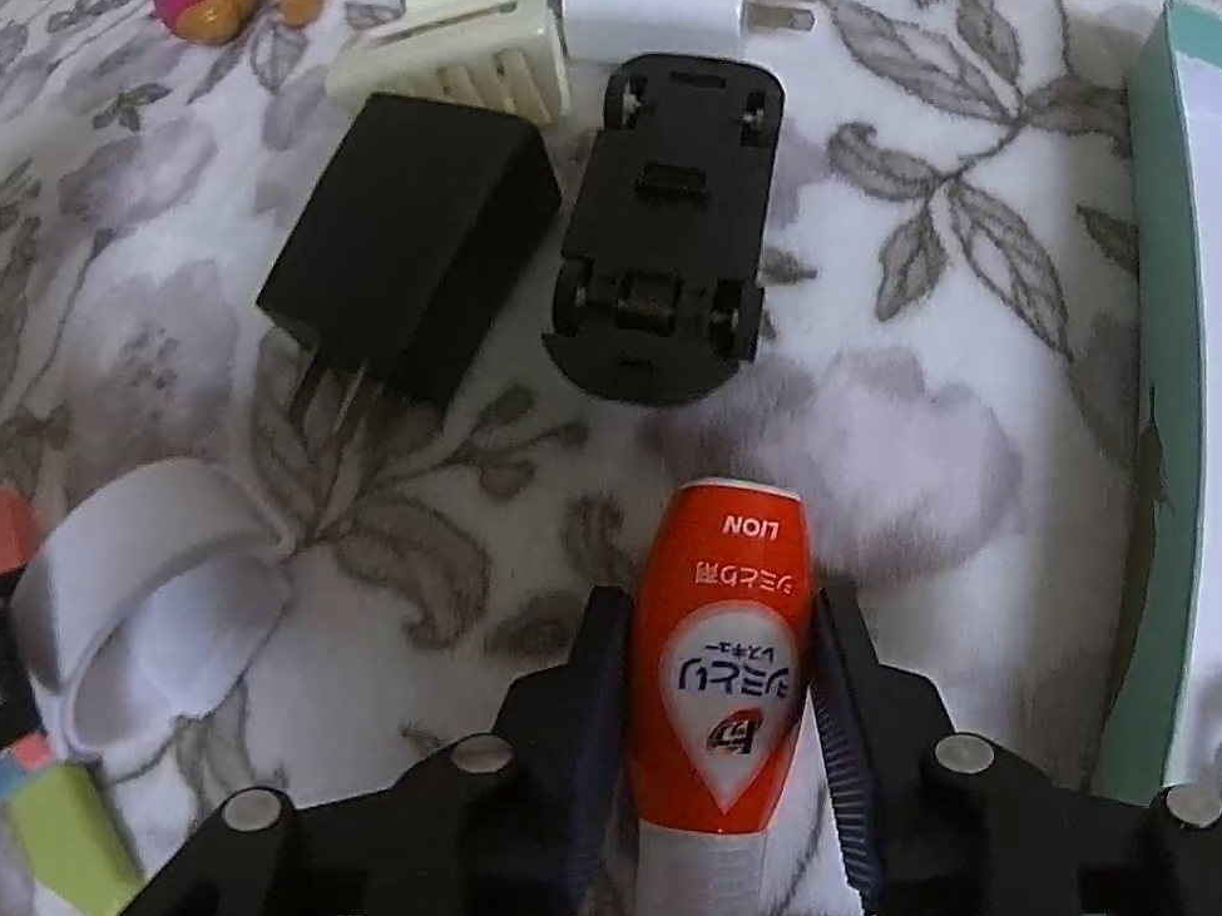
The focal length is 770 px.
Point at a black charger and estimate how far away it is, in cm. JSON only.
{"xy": [410, 255], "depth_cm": 12.4}
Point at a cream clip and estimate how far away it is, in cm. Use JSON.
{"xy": [468, 43], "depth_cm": 14.2}
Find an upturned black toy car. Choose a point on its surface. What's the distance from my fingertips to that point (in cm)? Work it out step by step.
Where the fingertips would meet: pixel (719, 621), depth: about 12.9 cm
Upturned black toy car: pixel (668, 228), depth: about 13.0 cm
Ahead = object depth - fingertip depth = 13.0 - 12.9 = 0.1 cm
Right of the fingertips: about -0.9 cm
Down from the fingertips: about -6.7 cm
Distance = sqrt(ahead^2 + right^2 + down^2) = sqrt(0.1^2 + (-0.9)^2 + (-6.7)^2) = 6.8 cm
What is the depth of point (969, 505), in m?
0.132
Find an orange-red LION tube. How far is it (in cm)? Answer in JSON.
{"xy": [721, 692], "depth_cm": 10.1}
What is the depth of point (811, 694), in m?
0.112
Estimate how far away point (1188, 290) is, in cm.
11.7
